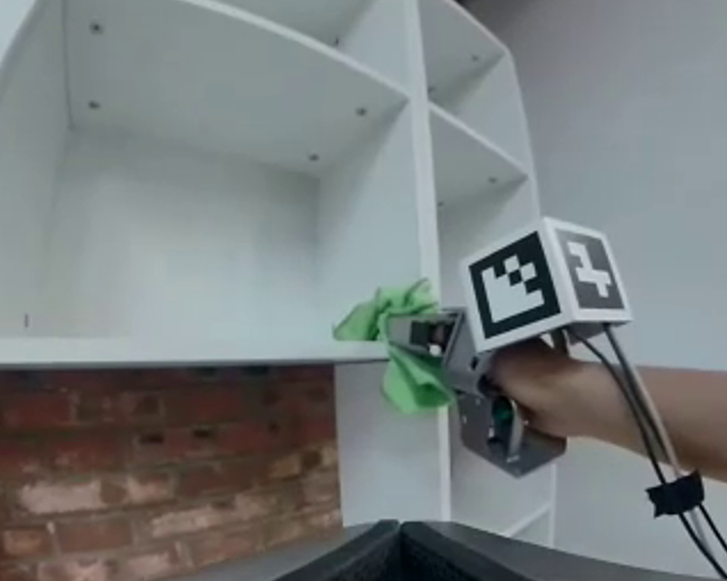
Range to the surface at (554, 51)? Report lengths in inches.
I'd say 36.4 inches.
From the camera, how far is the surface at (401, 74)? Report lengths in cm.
Looks like 45.0 centimetres.
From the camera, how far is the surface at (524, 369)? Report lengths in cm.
Depth: 21.0 centimetres.
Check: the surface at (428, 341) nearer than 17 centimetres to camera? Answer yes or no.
No.
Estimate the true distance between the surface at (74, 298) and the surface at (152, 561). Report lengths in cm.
Somewhere around 39.2 centimetres.
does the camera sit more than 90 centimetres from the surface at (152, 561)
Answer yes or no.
No.
